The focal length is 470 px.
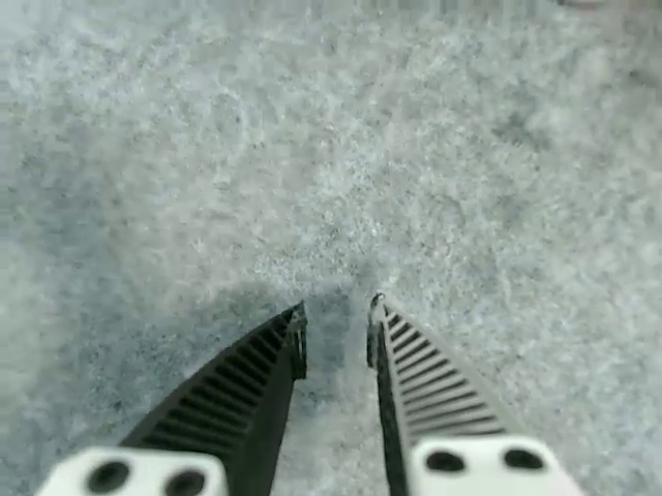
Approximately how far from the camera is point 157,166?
149mm

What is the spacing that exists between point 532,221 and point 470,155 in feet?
0.080

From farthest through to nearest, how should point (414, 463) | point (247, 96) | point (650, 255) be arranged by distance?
point (247, 96) > point (650, 255) > point (414, 463)

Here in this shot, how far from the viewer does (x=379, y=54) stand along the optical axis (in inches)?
5.19

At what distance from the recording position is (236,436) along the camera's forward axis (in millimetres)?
83

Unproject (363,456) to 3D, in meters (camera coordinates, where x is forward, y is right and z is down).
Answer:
(0.139, 0.010, 0.062)

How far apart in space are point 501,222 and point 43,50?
15.6cm

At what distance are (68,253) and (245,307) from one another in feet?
0.212

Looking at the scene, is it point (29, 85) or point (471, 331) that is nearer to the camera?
point (471, 331)

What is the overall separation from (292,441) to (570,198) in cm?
10.6

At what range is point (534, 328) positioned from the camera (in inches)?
5.01

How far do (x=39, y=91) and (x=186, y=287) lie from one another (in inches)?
3.28

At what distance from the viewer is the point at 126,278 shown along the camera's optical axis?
15.3 centimetres

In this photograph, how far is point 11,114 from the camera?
15.9 centimetres

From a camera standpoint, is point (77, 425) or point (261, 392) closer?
point (261, 392)

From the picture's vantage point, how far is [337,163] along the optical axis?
13.6 centimetres

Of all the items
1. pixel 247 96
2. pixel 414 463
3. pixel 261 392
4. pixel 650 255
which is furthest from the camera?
pixel 247 96

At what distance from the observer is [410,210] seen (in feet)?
0.435

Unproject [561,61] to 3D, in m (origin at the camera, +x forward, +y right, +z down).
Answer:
(0.122, 0.060, -0.048)

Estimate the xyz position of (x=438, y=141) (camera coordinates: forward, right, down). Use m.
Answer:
(0.130, 0.030, -0.030)

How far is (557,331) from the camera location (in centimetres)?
12.6

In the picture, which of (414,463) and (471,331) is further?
(471,331)

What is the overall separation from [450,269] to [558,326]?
0.104 feet
